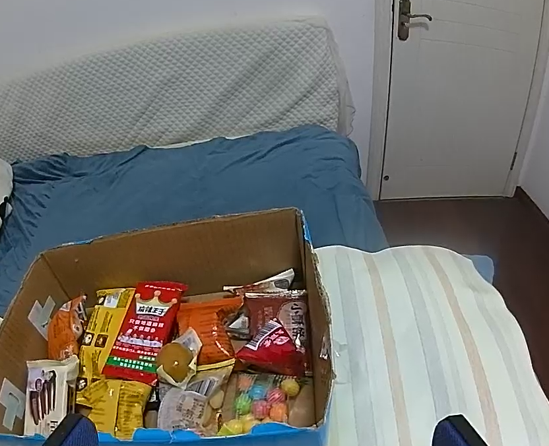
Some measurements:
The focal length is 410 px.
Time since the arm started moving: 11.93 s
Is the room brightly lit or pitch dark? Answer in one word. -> Bright
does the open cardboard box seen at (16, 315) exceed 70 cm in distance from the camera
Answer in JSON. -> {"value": false}
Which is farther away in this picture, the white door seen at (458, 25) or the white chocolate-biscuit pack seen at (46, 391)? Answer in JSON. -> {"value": "white door"}
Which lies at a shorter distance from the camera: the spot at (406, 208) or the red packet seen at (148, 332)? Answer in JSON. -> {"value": "red packet seen at (148, 332)"}
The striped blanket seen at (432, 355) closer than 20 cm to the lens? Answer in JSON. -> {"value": false}
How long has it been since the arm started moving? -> It has been 11.93 s since the arm started moving.
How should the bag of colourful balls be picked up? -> Grip the wrapper gently and lift it slowly so that the balls aren't crushed and the bag doesn't tear.
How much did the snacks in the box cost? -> The photo doesn't show what the snacks cost, so I can't tell.
